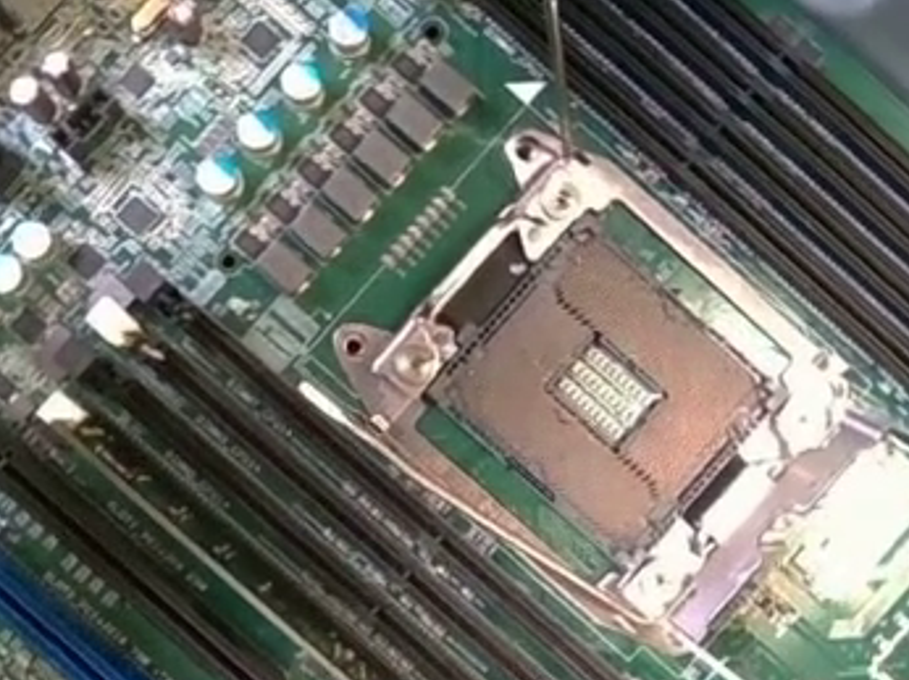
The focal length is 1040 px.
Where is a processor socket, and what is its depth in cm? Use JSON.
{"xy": [610, 376], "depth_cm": 22.3}
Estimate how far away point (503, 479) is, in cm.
22.4
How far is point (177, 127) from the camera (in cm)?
22.3
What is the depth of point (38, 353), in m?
0.224
